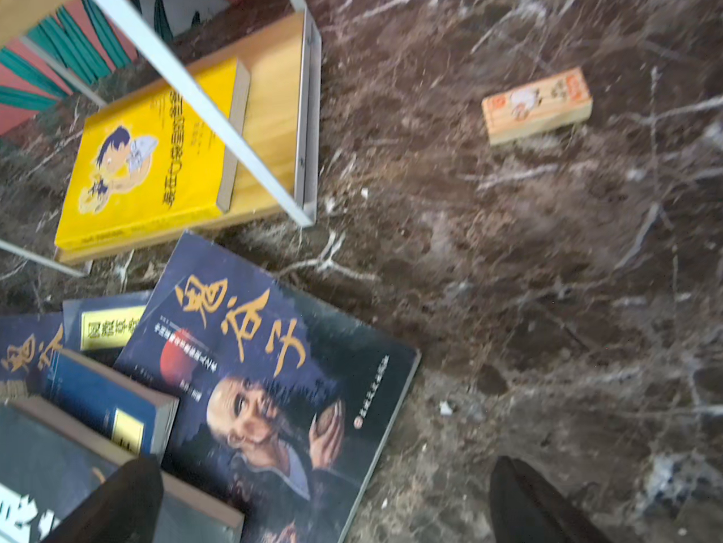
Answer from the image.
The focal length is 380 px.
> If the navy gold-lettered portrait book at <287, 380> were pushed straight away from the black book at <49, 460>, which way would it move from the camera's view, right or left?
right
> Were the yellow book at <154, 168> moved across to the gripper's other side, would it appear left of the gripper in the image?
no
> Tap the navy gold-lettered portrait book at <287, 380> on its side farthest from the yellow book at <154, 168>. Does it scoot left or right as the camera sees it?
left
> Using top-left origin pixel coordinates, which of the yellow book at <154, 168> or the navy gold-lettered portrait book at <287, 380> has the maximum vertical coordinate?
the navy gold-lettered portrait book
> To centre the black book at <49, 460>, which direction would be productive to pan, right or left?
left
